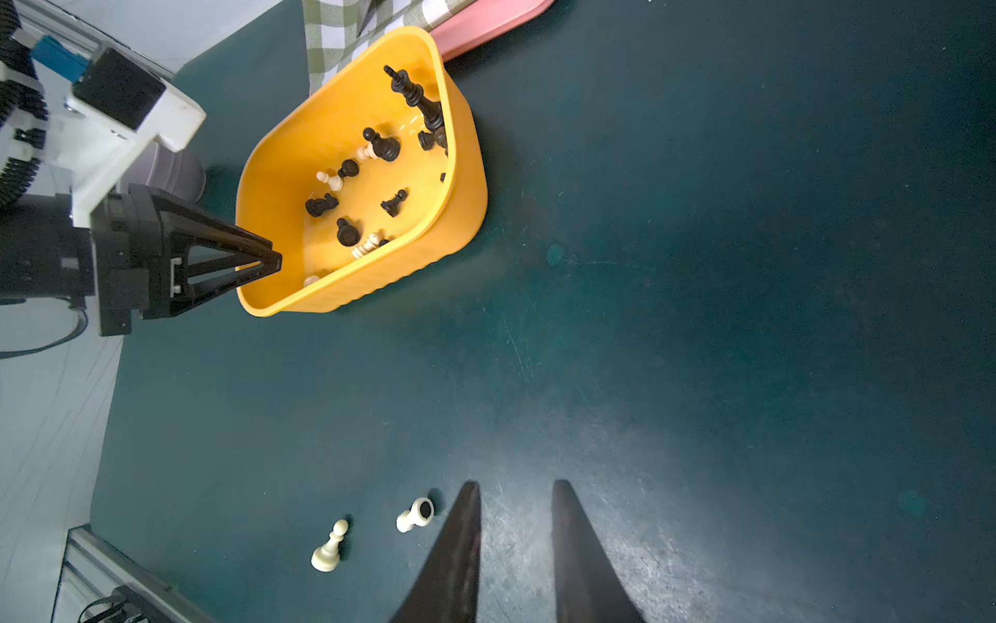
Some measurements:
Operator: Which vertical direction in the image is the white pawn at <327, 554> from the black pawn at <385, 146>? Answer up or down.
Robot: Down.
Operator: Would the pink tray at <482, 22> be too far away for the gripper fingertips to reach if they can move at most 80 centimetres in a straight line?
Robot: No.
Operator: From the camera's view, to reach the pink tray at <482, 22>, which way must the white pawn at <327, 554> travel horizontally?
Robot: Right.
